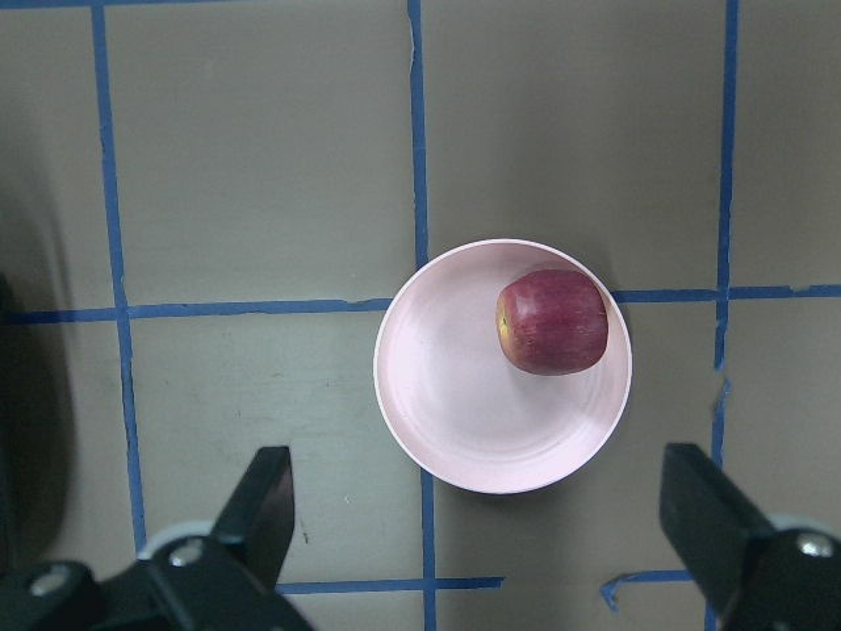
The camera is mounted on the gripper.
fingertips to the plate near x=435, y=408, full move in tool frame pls 0.015 metres left, 0.105 metres down and 0.319 metres forward
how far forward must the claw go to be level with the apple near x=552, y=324 0.255 metres
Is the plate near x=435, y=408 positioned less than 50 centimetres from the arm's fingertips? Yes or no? Yes
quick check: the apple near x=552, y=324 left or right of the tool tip Right
